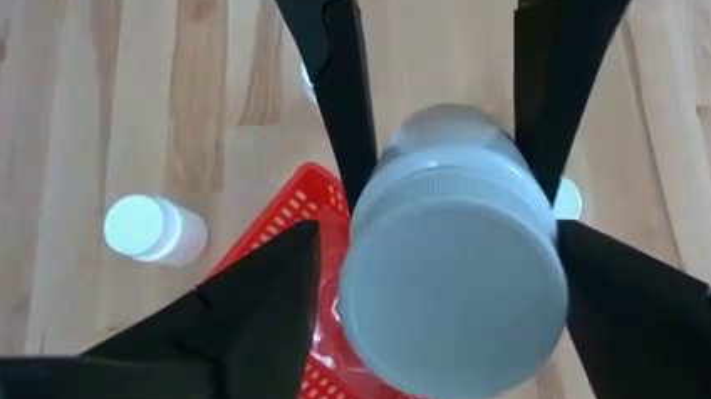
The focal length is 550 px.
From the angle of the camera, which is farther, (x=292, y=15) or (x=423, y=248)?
(x=292, y=15)

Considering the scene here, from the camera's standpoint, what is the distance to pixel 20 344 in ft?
1.302

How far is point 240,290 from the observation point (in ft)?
0.249

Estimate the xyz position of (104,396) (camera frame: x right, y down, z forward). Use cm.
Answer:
(-1.8, 1.4, 4.1)

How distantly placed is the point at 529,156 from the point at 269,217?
0.247 metres

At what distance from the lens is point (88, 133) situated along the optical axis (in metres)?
0.423

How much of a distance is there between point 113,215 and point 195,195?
7.8 centimetres

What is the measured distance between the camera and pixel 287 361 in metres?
0.086

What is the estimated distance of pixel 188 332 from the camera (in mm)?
66

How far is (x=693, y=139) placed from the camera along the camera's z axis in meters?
0.377

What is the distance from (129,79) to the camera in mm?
429

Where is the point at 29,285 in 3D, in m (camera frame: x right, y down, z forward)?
(-0.227, 0.059, 0.404)

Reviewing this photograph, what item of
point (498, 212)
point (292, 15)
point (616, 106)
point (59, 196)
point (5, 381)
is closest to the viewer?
point (5, 381)

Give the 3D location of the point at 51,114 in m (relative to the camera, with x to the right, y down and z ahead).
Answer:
(-0.231, -0.065, 0.429)

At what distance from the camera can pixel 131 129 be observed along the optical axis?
42.1 cm

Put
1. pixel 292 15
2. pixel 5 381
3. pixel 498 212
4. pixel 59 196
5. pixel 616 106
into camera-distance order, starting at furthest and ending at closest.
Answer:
pixel 59 196
pixel 616 106
pixel 292 15
pixel 498 212
pixel 5 381

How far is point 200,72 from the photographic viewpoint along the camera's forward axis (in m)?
0.425

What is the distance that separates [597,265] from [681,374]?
0.022m

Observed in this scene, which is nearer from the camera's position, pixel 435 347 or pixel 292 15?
pixel 435 347

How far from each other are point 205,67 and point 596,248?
1.269 ft

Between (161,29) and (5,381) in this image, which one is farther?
(161,29)

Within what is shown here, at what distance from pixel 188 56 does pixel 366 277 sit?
38.8 centimetres

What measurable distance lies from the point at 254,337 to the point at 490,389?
0.136 feet
